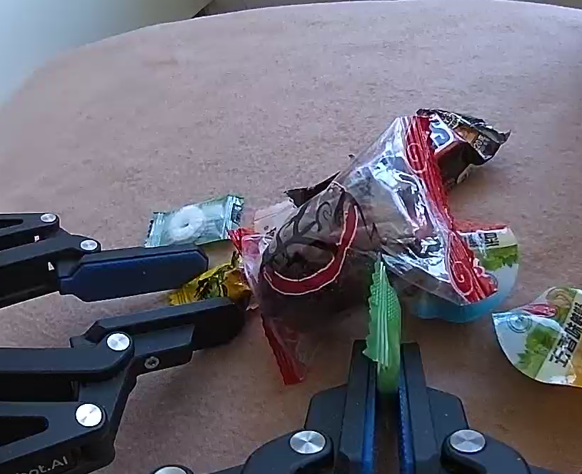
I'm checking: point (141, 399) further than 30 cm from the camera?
no
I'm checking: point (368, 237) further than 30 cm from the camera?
no
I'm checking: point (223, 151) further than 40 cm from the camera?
no
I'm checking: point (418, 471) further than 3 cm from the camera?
yes
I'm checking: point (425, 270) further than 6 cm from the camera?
yes
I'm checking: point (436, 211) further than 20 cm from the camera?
no
